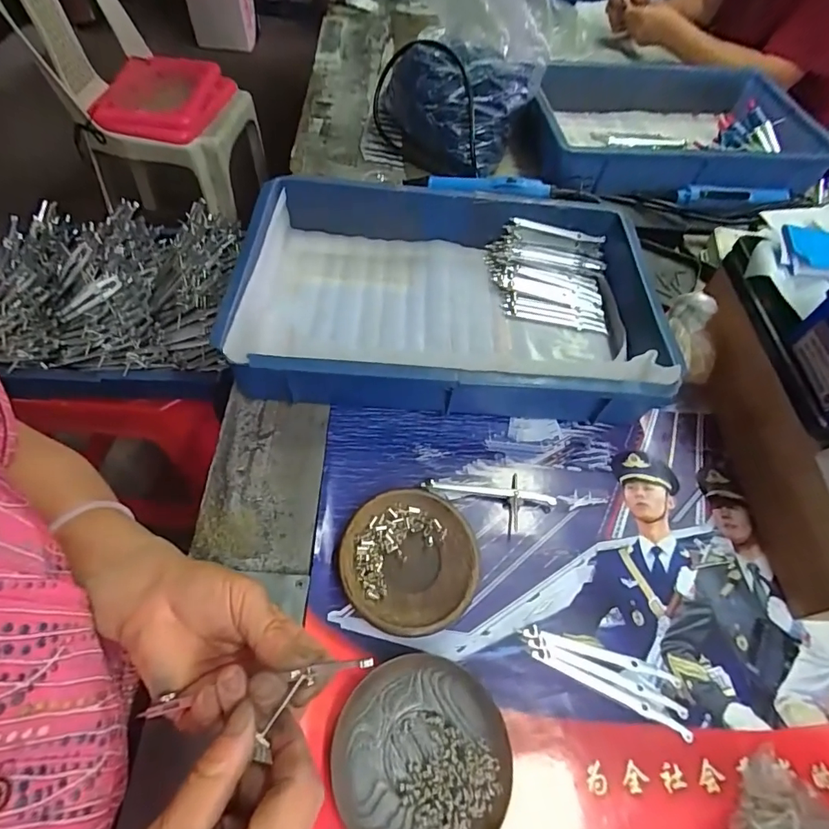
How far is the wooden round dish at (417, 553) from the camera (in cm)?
39.3
